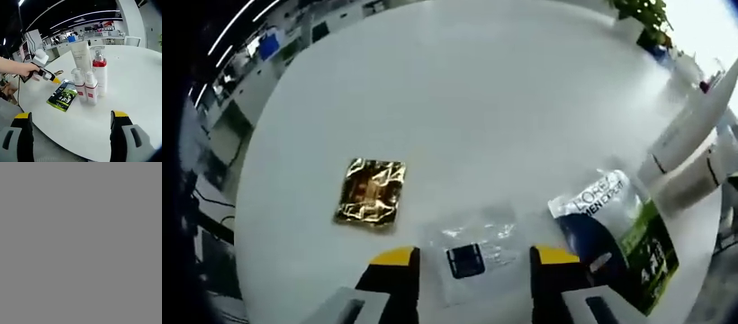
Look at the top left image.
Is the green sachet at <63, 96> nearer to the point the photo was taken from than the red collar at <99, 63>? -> Nope.
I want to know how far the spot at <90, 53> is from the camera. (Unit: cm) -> Around 18.1 centimetres.
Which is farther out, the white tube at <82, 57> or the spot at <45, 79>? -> The spot at <45, 79>, I'd say.
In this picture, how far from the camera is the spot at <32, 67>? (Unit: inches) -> Maybe 10.0 inches.
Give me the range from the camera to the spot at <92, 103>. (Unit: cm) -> 22.0 centimetres.
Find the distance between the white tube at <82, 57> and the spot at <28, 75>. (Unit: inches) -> Roughly 10.4 inches.
